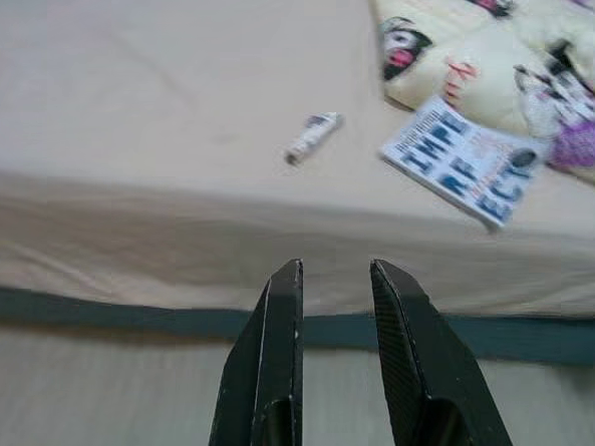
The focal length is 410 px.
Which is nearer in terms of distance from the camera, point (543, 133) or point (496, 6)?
point (543, 133)

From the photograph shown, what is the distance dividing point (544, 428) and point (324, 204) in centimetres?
73.6

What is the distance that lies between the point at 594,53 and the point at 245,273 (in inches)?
27.43

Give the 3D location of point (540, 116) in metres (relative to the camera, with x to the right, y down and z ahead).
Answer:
(0.375, -0.165, 0.620)

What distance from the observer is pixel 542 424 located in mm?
859

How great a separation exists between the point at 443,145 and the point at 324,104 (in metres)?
0.208

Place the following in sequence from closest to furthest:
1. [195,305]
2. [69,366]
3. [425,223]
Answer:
1. [425,223]
2. [195,305]
3. [69,366]

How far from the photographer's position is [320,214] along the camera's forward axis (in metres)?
0.546

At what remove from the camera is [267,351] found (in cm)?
7.4

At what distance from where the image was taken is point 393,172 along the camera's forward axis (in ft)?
1.981

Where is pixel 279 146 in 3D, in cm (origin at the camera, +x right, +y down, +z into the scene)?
(-2.7, -11.3, 60.5)

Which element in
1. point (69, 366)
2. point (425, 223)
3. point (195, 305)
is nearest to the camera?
point (425, 223)

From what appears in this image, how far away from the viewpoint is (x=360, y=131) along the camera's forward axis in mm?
654

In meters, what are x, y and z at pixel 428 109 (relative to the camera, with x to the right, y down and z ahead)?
(0.217, -0.187, 0.668)

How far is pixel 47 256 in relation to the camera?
2.071 feet

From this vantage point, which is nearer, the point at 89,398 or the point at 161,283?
the point at 161,283

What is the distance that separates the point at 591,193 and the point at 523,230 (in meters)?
0.183

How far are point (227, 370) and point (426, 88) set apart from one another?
69.3cm

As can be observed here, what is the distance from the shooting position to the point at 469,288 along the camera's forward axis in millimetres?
602

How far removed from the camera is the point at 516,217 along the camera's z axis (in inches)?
21.78

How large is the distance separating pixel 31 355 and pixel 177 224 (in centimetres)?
57.2

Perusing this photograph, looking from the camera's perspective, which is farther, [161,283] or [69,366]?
[69,366]

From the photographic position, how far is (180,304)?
0.681 m
